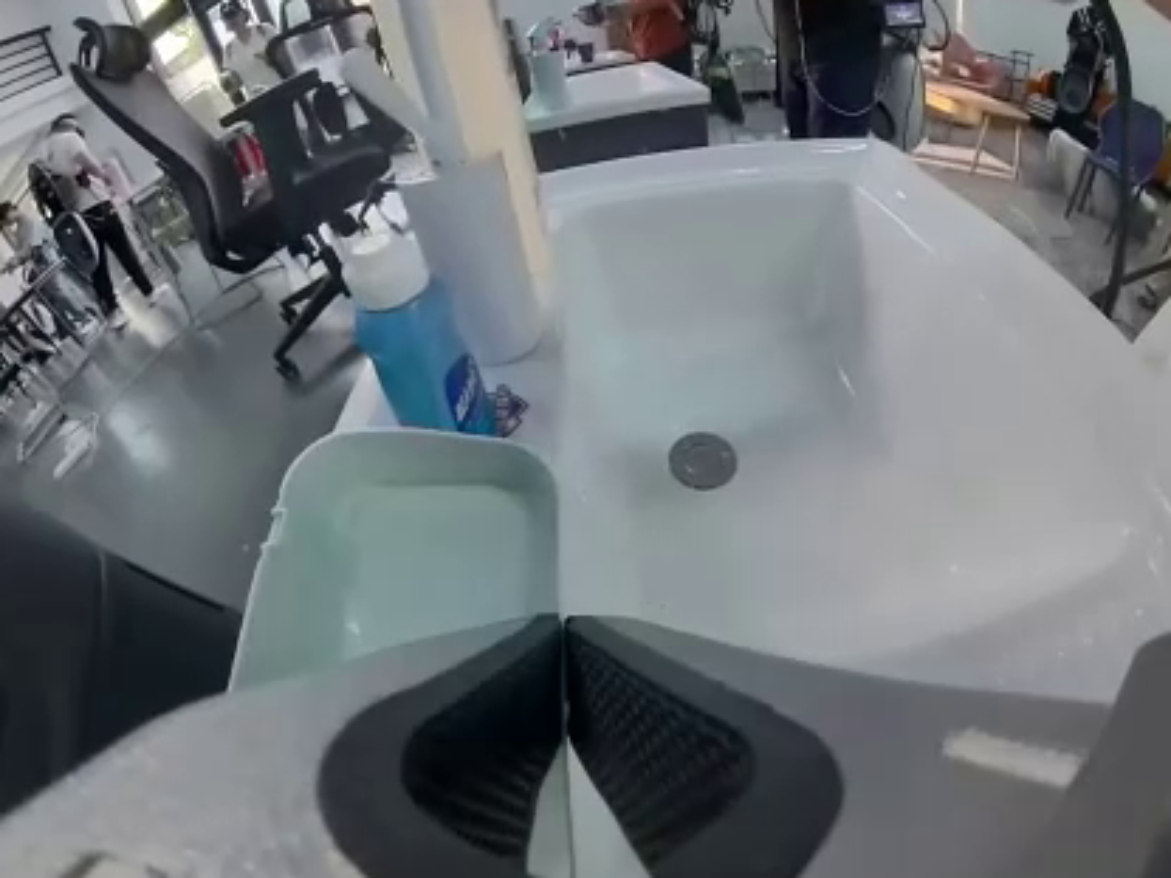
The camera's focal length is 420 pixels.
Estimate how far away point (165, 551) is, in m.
0.919
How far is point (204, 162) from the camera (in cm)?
81.0
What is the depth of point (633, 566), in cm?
30.8
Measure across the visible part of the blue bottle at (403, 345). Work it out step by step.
Real size: about 3.2 cm
Edges: (374, 358), (455, 325)
Apparent size = sqrt((455 - 374)^2 + (358 - 325)^2) = 87 px
